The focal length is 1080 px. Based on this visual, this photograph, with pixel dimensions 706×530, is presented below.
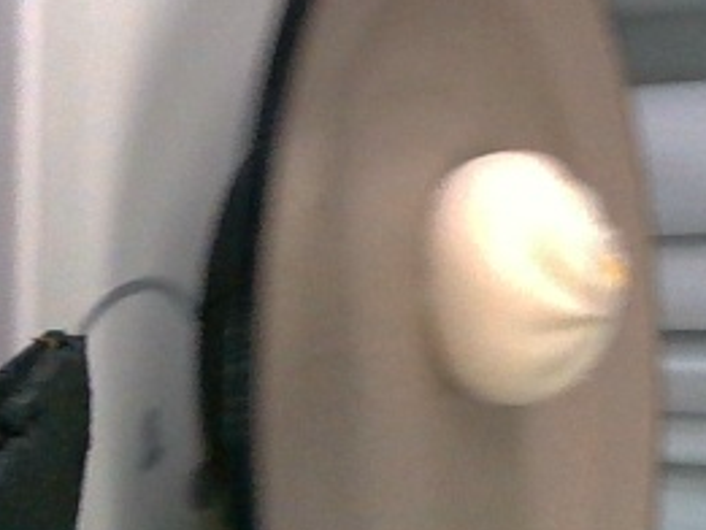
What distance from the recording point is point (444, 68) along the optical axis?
0.823 feet

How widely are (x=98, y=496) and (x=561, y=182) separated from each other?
0.12 meters

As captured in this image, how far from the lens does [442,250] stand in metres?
0.24

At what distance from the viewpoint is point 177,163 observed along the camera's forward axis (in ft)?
0.68

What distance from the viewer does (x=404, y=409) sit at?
23.8 cm

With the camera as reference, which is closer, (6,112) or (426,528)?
(6,112)

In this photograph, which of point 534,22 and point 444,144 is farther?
point 534,22

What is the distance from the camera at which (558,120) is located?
0.974 feet

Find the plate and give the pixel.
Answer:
(382, 87)

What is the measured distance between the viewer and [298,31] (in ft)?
0.52

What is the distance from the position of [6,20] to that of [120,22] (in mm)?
30

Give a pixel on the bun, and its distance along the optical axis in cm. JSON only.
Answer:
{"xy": [526, 277], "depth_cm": 23.5}

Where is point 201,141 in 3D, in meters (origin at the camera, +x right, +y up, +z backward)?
(-0.030, 0.025, -0.216)

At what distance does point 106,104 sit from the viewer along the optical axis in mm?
190

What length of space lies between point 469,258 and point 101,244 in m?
0.08

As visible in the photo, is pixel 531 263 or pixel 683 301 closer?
pixel 531 263

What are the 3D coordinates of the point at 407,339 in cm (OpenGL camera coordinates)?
(1.2, -1.6, -24.0)

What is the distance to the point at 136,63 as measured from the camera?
197mm

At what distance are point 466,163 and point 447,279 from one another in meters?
0.03
